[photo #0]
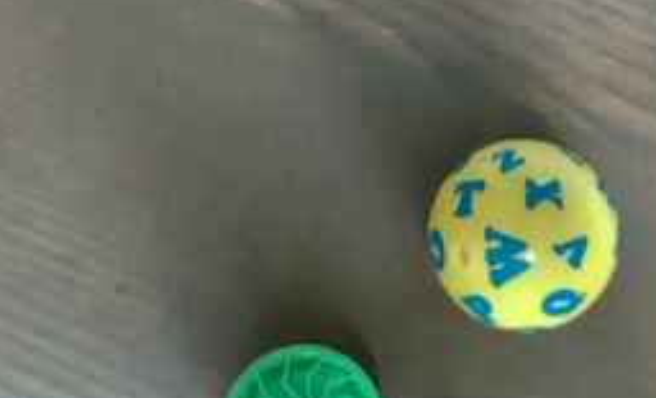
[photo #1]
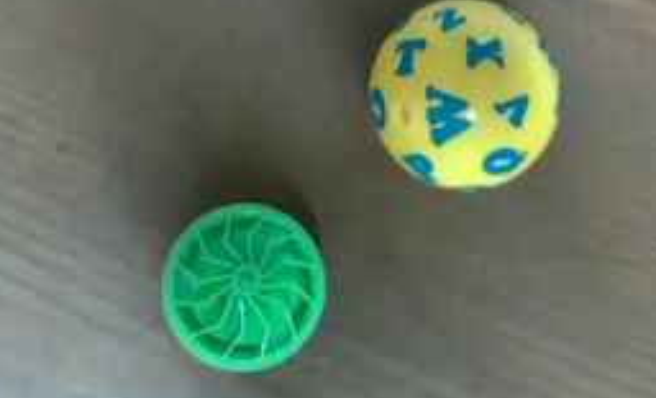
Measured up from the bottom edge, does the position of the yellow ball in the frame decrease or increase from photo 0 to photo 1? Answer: Increase.
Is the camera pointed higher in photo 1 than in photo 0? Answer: No.
